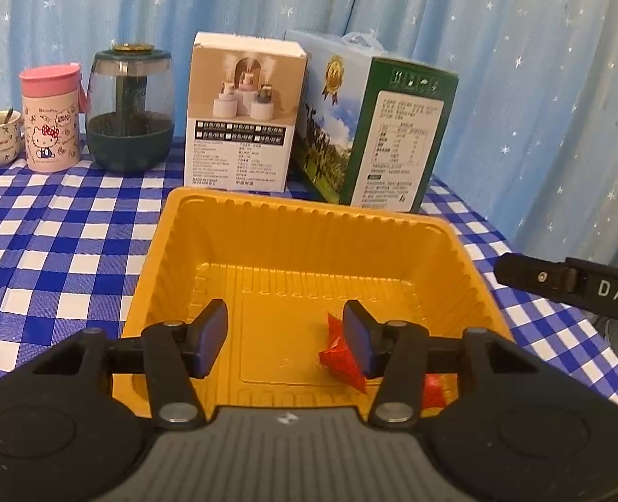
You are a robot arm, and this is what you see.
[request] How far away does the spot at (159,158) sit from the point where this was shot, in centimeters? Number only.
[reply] 45.7
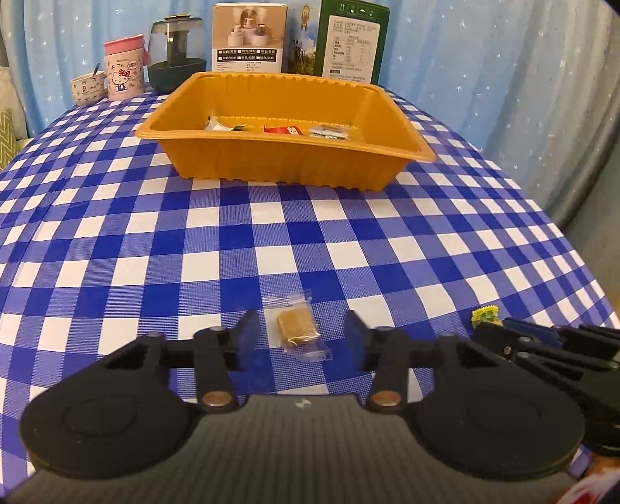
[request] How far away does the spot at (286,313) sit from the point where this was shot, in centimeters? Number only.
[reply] 17.1
